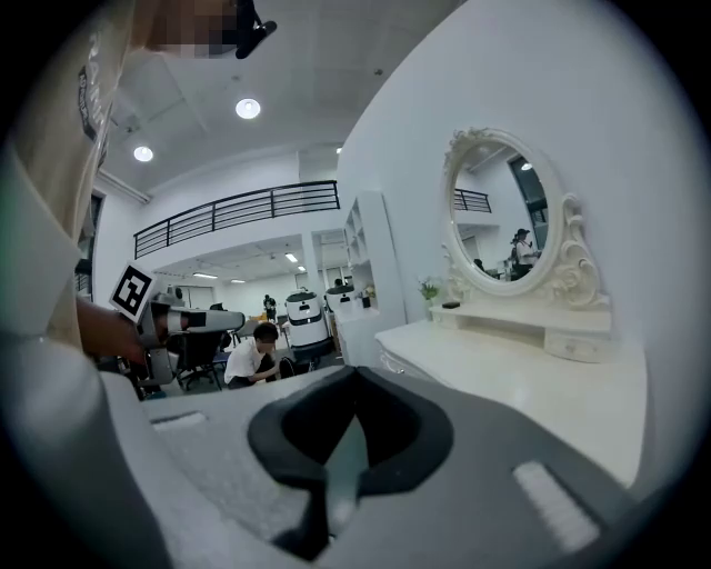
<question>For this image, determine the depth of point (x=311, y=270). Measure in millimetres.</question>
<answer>3627 mm</answer>
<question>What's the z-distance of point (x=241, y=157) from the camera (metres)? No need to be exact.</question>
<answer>3.34 m</answer>
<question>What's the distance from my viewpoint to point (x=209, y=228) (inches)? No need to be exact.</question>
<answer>129 in</answer>
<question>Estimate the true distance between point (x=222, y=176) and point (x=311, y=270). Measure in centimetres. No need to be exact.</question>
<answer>377 cm</answer>
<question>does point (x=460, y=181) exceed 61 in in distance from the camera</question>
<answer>no</answer>
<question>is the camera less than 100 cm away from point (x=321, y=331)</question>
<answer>no</answer>
